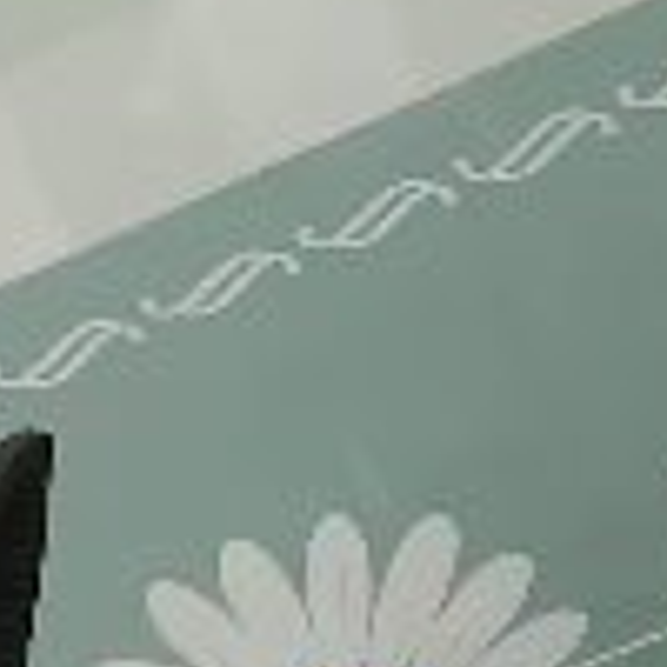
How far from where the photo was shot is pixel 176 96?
0.31 meters

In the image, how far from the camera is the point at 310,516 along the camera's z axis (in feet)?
1.13

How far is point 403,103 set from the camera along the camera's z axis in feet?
1.03

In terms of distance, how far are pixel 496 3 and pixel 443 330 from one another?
0.07 metres

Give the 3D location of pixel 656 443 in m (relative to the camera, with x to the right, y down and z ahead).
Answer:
(0.069, 0.023, 0.339)

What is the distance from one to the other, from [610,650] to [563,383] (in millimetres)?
65

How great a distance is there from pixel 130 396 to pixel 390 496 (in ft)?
0.19

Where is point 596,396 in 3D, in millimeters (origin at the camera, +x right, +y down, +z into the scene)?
(55, 13, 335)

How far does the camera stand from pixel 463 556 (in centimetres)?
34.8

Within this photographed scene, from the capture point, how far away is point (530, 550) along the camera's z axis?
34.8cm

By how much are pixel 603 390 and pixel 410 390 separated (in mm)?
41

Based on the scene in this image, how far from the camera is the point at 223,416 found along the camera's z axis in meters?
0.34

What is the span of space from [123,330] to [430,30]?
8.7 cm

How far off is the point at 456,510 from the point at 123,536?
7.1 centimetres

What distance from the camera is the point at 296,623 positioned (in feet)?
1.16

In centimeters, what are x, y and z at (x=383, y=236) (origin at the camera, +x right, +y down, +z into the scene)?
(1.0, -2.0, 32.2)

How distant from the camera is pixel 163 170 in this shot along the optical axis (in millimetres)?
317

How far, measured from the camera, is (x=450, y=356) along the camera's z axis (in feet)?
1.09
